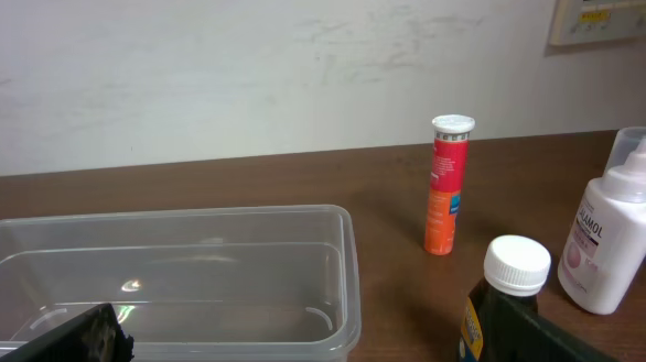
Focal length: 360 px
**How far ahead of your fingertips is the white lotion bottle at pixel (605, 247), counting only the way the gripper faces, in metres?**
0.146 m from the fingertips.

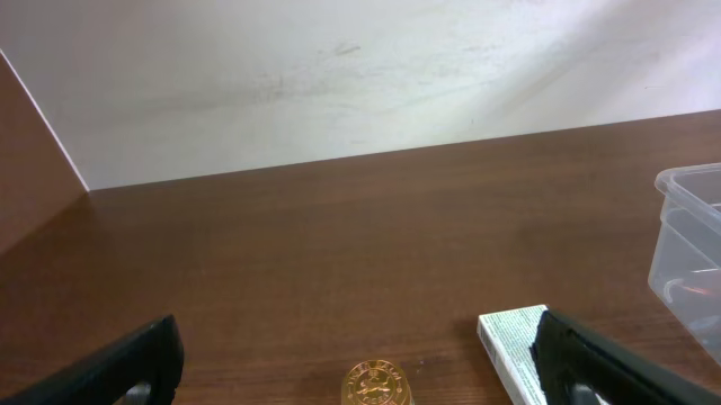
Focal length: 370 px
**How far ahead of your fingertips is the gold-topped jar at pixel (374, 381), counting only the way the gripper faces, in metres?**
0.070 m from the fingertips.

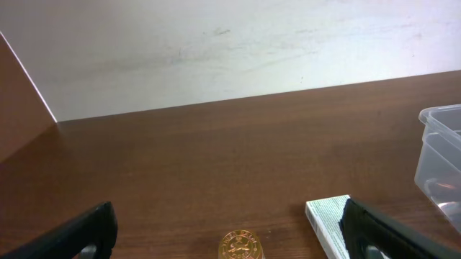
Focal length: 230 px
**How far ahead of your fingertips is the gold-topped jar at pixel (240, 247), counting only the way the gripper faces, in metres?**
0.068 m from the fingertips.

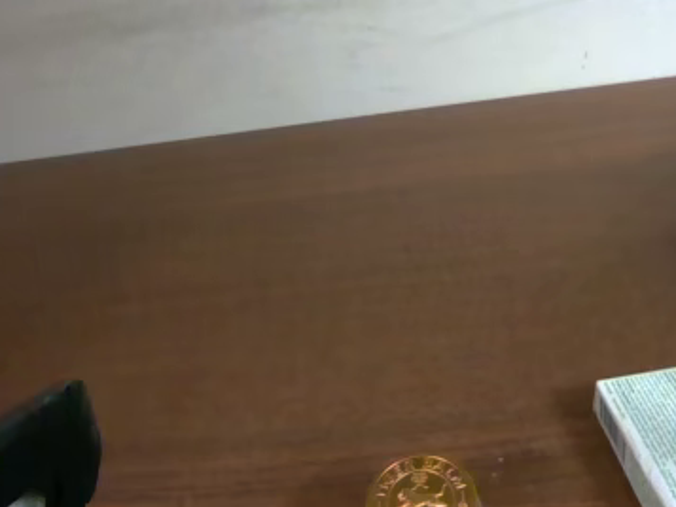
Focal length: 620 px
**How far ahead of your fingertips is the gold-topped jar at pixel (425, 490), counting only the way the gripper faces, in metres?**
0.071 m from the fingertips.

